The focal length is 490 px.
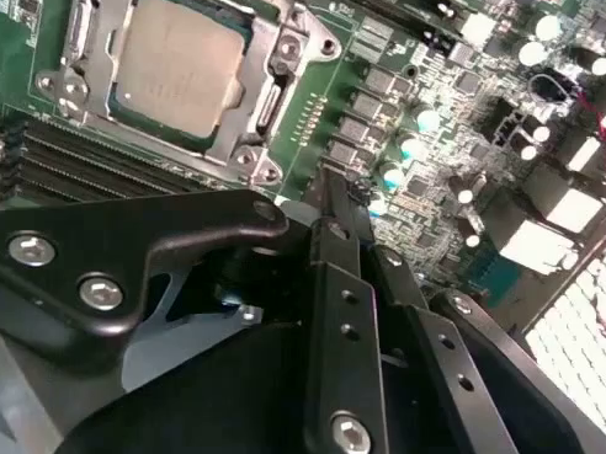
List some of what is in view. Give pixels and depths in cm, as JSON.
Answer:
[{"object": "cpu", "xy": [180, 62], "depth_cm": 17.6}]

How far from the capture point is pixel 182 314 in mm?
102

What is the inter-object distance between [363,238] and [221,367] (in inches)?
2.58

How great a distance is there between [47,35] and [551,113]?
0.633 feet

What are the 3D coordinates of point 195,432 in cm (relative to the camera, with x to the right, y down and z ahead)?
(-1.4, 2.6, 6.1)

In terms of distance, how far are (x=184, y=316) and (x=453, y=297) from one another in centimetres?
6.4

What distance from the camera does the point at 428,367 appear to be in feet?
0.28

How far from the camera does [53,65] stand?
0.602ft

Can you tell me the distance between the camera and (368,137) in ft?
0.64

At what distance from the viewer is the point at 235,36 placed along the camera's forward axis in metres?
0.17

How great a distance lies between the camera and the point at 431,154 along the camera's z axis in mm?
197

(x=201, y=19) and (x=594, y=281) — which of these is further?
(x=594, y=281)

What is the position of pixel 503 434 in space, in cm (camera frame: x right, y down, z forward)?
(3.1, 3.2, 7.5)

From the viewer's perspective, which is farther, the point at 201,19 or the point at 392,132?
the point at 392,132

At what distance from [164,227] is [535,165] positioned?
165 millimetres

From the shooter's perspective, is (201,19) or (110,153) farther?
(110,153)

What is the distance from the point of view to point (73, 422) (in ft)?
0.20

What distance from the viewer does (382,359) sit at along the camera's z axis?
9.2 cm
